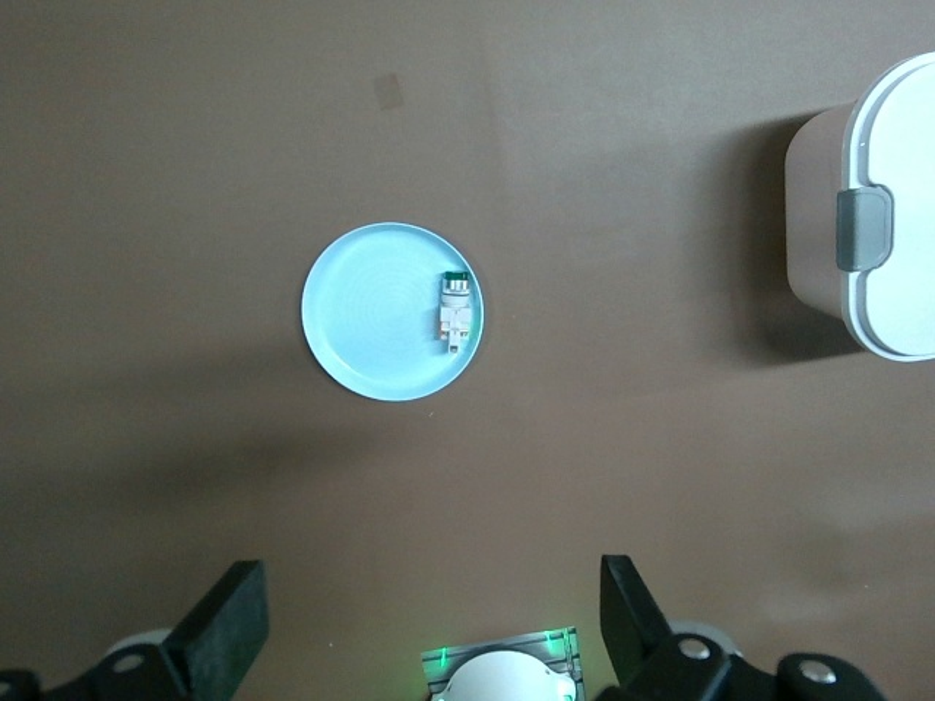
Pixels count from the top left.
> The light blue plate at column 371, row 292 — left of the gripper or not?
yes
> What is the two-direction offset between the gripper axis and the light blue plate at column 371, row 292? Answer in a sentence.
The gripper should go 9.4 cm to the left and 9.1 cm up.
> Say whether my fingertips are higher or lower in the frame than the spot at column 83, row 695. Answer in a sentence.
In the frame, the fingertips appear higher than the spot at column 83, row 695.
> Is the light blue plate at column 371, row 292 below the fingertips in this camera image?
No.
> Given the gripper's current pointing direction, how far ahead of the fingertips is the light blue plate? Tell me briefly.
42.9 cm or so.
